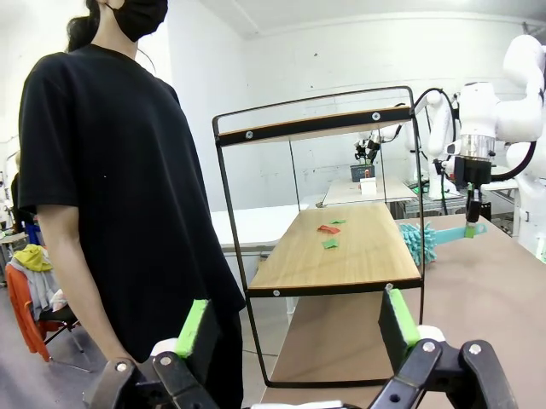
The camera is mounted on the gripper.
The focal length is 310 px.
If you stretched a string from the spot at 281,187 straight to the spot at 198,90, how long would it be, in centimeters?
Close to 165.5 cm.
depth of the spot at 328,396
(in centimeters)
35.3 cm, roughly.
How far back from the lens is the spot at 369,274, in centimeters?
The spot at 369,274 sits about 33.3 cm away.
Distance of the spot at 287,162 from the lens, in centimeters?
I'd say 344.7 cm.
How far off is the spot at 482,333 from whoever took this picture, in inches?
That's 15.4 in.
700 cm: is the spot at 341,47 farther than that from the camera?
no
